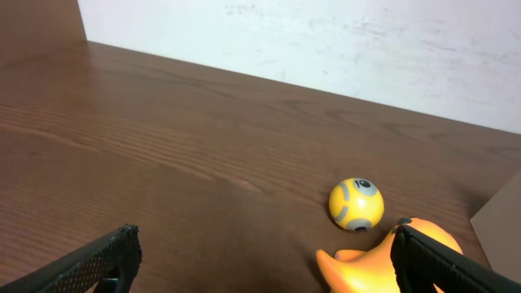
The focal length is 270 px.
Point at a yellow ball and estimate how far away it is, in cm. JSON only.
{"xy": [355, 198], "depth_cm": 27.4}
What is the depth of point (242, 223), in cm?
29.1
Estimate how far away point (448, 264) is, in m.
0.07
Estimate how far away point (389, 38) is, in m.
0.53
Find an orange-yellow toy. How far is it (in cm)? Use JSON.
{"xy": [359, 272], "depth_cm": 20.2}
